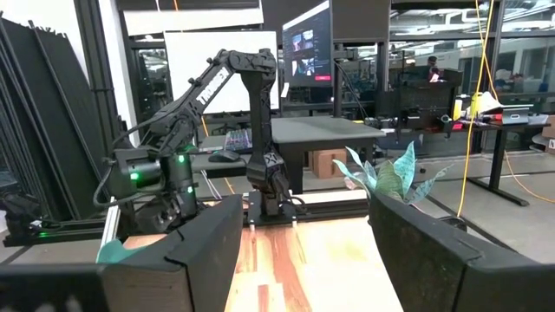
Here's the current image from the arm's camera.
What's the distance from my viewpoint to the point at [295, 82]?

~4.5 feet

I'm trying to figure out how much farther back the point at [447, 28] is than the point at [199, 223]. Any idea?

~11.8 feet

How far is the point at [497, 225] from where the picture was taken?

~7.5 feet

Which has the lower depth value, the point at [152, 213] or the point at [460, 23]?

The point at [152, 213]

